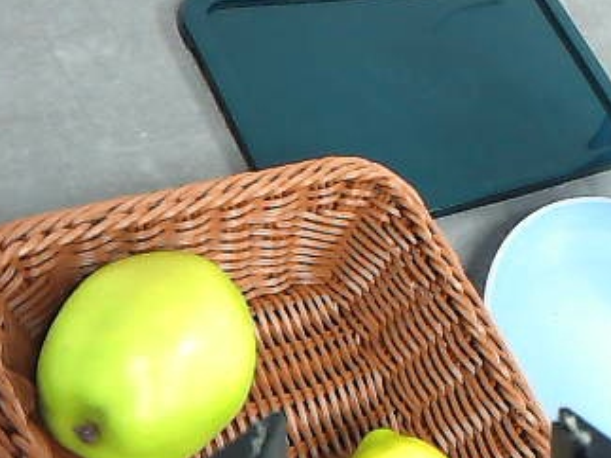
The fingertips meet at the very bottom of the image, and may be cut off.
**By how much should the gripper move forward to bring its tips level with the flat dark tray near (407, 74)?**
40.9 cm

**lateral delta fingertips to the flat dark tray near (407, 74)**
0.8 cm left

